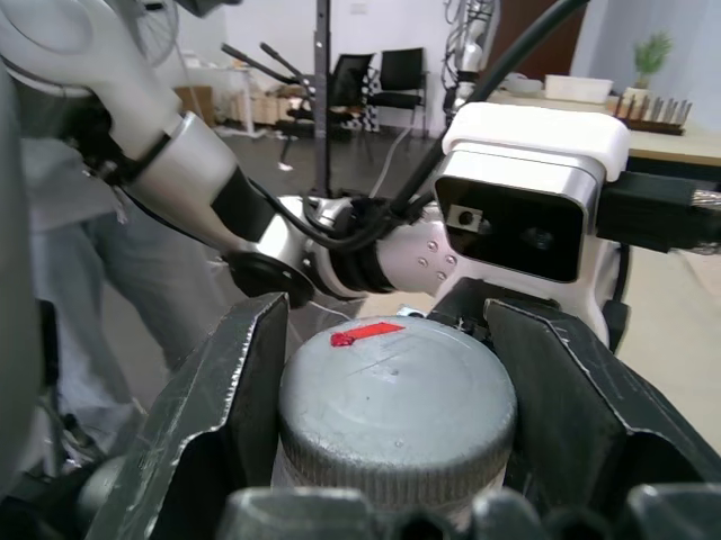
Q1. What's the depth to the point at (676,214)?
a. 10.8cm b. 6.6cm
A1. a

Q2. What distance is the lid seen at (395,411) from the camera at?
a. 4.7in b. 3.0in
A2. b

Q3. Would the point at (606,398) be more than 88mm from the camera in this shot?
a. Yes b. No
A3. b

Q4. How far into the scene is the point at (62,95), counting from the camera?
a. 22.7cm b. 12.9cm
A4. a

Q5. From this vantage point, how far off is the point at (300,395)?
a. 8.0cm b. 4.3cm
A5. a

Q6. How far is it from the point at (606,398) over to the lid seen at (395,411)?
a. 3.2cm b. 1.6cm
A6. a

